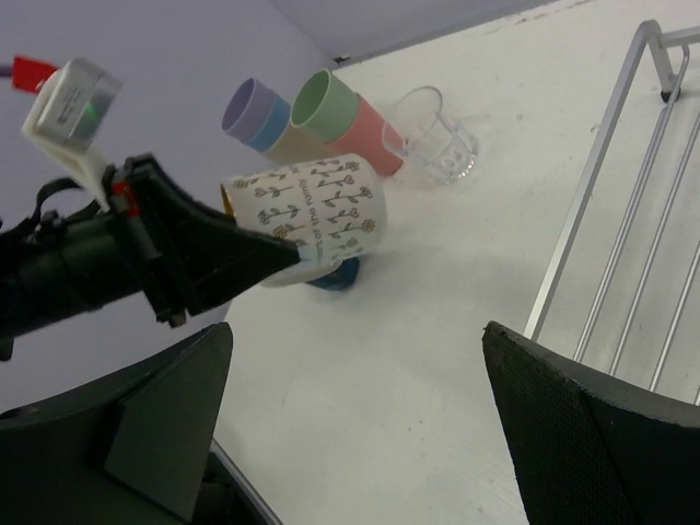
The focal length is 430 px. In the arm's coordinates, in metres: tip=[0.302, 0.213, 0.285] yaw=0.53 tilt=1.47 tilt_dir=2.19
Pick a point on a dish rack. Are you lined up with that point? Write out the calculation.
Dish rack: at (650, 37)
Spot straight below the gripper: (610, 433)
Offset right in the picture ≈ 0.129 m
Offset up in the picture ≈ 0.249 m
Picture right, in the arm's axes = (cos(yaw), sin(yaw)) = (cos(0.53), sin(0.53)) = (0.863, 0.506)
Picture up, in the arm's axes = (-sin(yaw), cos(yaw)) = (-0.506, 0.863)
Move = offset right × picture right + offset up × picture up = 0.129 × (0.863, 0.506) + 0.249 × (-0.506, 0.863) = (-0.015, 0.280) m
Target = tip + move = (0.302, 0.213) + (-0.015, 0.280) = (0.287, 0.493) m
Distance to move = √((-0.015)² + 0.280²) = 0.280 m
Lined up (within 0.02 m)? 0.280 ≥ 0.02, so no
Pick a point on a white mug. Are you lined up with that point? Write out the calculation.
White mug: at (324, 205)
Spot straight below the gripper: (610, 433)
Offset right in the picture ≈ -0.092 m
Offset up in the picture ≈ 0.146 m
Picture right, in the arm's axes = (cos(yaw), sin(yaw)) = (cos(0.53), sin(0.53)) = (0.863, 0.506)
Picture up, in the arm's axes = (-sin(yaw), cos(yaw)) = (-0.506, 0.863)
Move = offset right × picture right + offset up × picture up = -0.092 × (0.863, 0.506) + 0.146 × (-0.506, 0.863) = (-0.153, 0.079) m
Target = tip + move = (0.302, 0.213) + (-0.153, 0.079) = (0.149, 0.292) m
Distance to move = √((-0.153)² + 0.079²) = 0.172 m
Lined up (within 0.02 m)? 0.172 ≥ 0.02, so no
